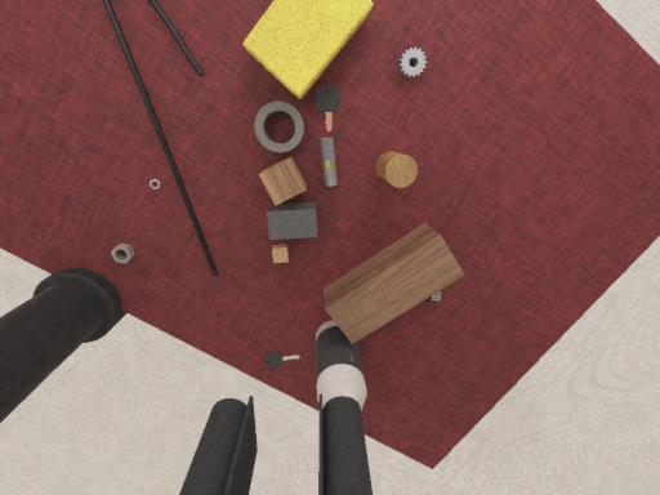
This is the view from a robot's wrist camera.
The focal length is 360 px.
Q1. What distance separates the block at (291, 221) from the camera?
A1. 37.2 cm

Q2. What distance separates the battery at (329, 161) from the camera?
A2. 37.8 cm

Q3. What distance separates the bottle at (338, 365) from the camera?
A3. 36.7 cm

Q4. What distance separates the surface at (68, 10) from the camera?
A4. 33.7 cm

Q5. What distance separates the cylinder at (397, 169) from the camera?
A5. 34.8 cm

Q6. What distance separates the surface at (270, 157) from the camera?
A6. 38.8 cm

